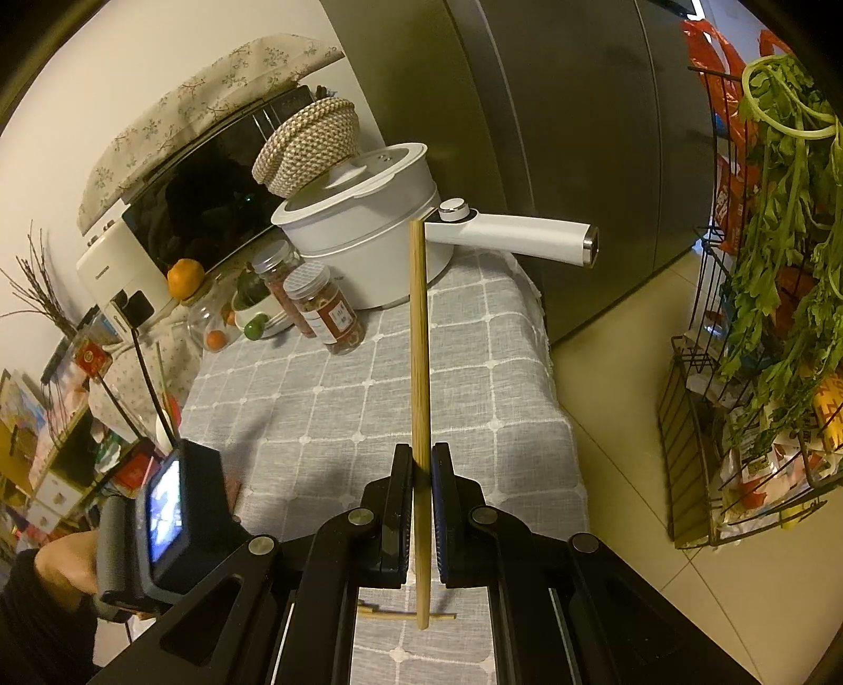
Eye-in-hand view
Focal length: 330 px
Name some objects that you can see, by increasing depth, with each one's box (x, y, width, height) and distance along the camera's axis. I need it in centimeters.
1. woven basket: [252, 97, 107, 101]; 30.6 cm
2. white electric pot: [272, 143, 325, 166]; 33.0 cm
3. glass jar: [284, 261, 81, 94]; 34.0 cm
4. glass jar: [251, 240, 66, 98]; 37.1 cm
5. green lime: [243, 314, 26, 26]; 42.7 cm
6. orange fruit: [167, 259, 38, 42]; 43.9 cm
7. black television: [122, 86, 192, 188]; 45.4 cm
8. glass jar: [187, 276, 53, 77]; 52.7 cm
9. orange fruit: [205, 329, 23, 22]; 53.9 cm

